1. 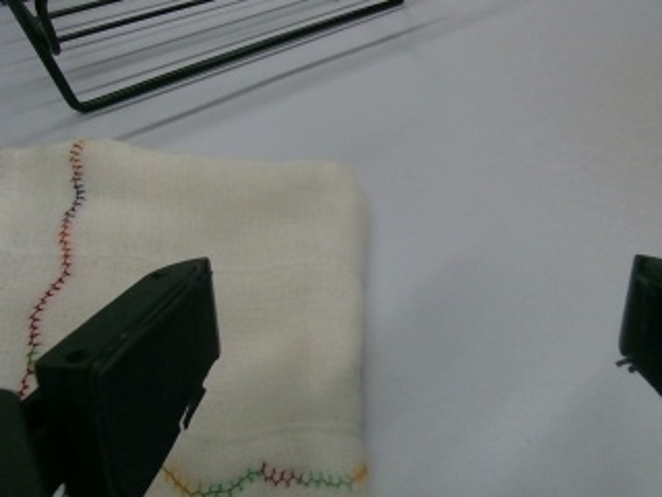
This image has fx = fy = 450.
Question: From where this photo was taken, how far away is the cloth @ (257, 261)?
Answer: around 149 mm

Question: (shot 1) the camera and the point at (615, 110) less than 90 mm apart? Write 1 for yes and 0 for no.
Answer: 0

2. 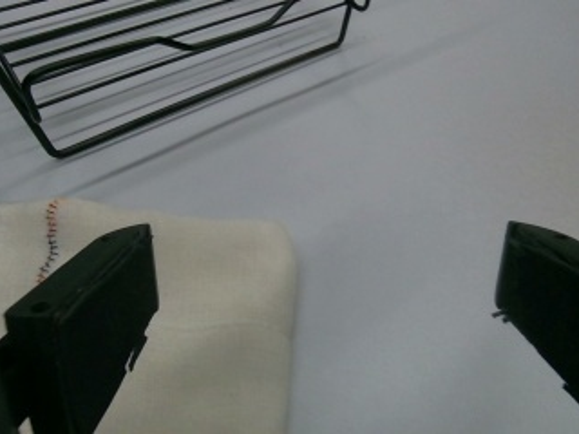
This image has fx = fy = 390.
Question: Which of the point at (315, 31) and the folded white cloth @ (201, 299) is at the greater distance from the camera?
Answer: the point at (315, 31)

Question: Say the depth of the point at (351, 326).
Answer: around 165 mm

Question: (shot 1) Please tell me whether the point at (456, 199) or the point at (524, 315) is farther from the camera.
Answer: the point at (456, 199)

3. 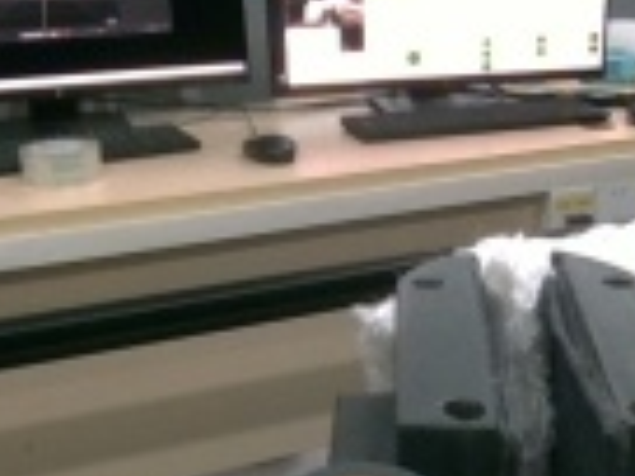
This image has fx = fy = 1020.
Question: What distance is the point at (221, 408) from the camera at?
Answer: around 1410 mm

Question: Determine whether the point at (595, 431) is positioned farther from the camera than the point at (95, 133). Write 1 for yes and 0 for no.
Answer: 0

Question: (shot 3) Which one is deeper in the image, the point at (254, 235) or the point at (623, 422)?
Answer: the point at (254, 235)

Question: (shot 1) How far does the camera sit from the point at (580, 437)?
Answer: around 131 mm

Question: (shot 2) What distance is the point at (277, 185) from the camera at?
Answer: around 204 mm

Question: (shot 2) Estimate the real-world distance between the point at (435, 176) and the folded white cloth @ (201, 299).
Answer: around 142 mm

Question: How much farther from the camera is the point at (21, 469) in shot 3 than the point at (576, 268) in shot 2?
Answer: 1256 mm

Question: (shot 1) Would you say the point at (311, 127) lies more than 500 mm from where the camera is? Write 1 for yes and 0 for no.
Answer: 0

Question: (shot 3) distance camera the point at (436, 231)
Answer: around 1407 mm

